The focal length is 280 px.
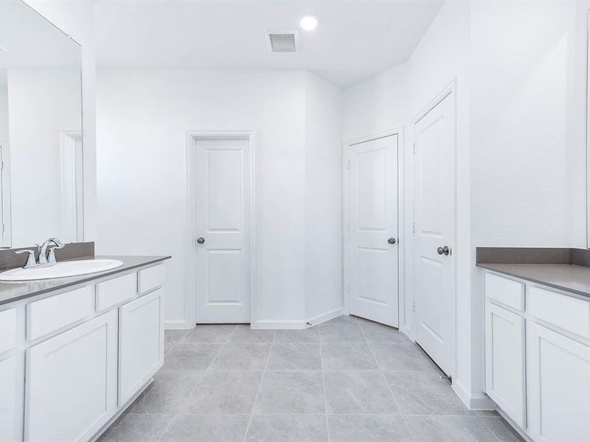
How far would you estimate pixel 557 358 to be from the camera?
116 cm

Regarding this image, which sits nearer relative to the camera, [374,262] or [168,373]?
[168,373]

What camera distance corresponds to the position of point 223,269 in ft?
10.6

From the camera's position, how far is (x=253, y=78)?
3.12 metres

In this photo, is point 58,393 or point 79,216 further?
point 79,216

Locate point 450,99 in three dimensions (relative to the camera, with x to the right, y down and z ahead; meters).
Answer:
(1.09, -0.85, 1.93)

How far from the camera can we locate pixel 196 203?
3.23m

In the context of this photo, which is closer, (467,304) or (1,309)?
(1,309)

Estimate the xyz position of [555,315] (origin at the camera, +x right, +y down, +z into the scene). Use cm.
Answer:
(113, 41, 117)

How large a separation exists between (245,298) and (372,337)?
4.64ft

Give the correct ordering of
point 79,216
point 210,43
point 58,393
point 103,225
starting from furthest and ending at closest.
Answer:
point 103,225
point 210,43
point 79,216
point 58,393

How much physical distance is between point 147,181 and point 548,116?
11.3 feet

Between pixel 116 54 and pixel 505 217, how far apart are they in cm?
363

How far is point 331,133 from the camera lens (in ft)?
11.2

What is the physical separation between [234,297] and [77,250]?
1.61 metres

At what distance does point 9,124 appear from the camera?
62.2 inches

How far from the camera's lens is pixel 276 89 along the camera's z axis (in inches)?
122

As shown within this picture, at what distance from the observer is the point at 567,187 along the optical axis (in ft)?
5.38

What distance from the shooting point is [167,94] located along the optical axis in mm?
3140

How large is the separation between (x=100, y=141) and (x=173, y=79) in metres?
1.03

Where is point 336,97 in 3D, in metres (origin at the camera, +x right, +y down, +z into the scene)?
(0.52, -1.51, 3.46)

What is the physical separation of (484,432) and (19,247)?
274 centimetres

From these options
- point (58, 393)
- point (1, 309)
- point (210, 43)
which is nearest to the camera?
point (1, 309)
